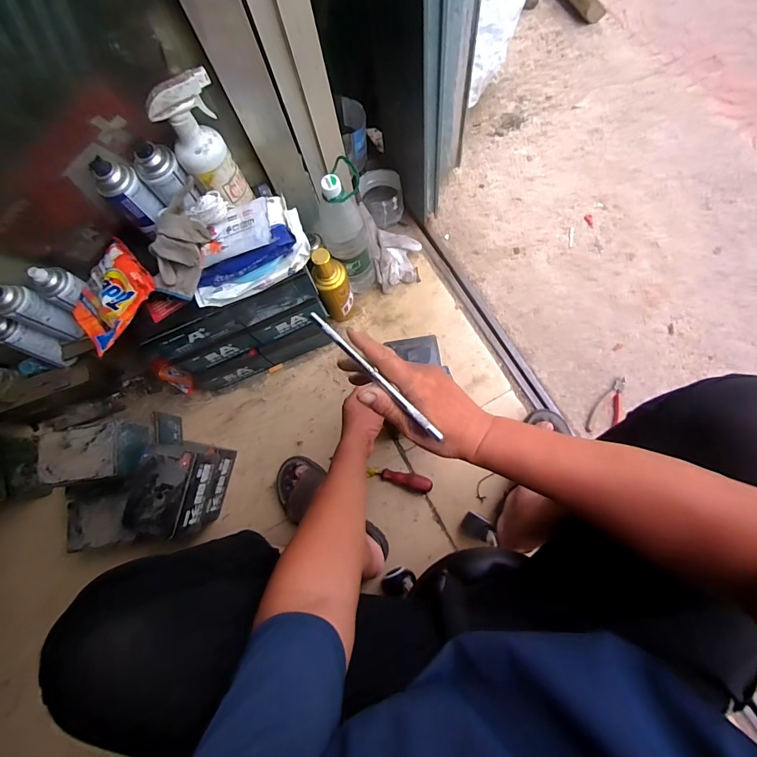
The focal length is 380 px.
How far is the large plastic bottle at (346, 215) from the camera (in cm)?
78.5
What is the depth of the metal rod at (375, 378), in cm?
37.4
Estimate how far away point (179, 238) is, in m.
0.57
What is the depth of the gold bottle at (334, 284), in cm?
82.2
